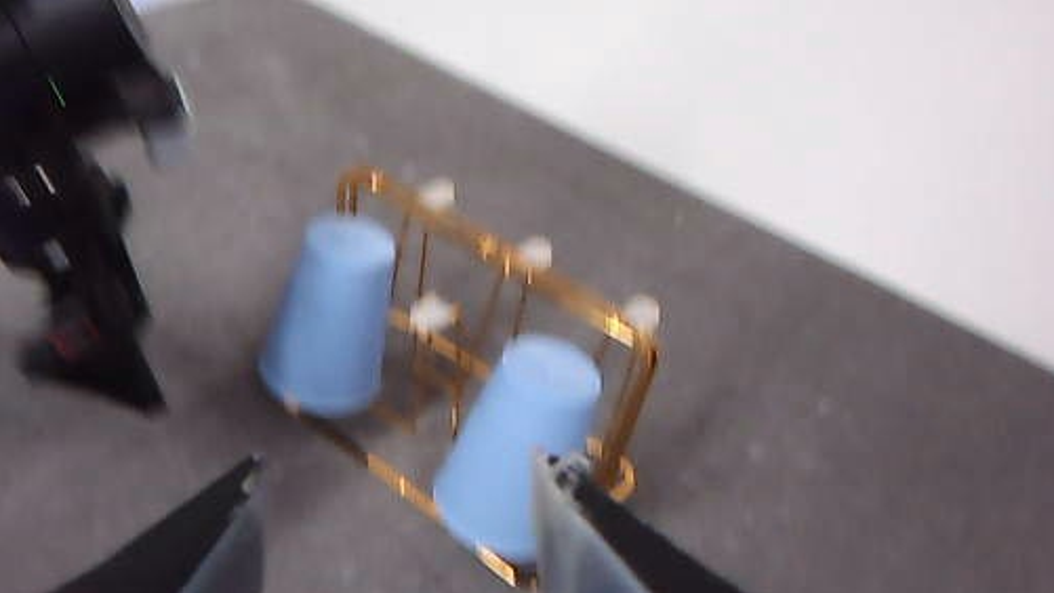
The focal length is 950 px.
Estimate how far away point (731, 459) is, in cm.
66.9
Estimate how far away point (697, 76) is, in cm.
86.4
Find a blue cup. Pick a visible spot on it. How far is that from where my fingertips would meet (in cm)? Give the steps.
Where the fingertips would meet: pixel (426, 525), depth ~ 12.3 cm
Blue cup: pixel (539, 396), depth ~ 48.6 cm
Forward = object depth - fingertip depth = 48.6 - 12.3 = 36.3 cm
Right of the fingertips ~ 6.1 cm
Down from the fingertips ~ 2.1 cm
Total distance = sqrt(forward**2 + right**2 + down**2) = sqrt(36.3**2 + 6.1**2 + 2.1**2) = 36.9 cm
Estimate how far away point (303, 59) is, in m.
1.031
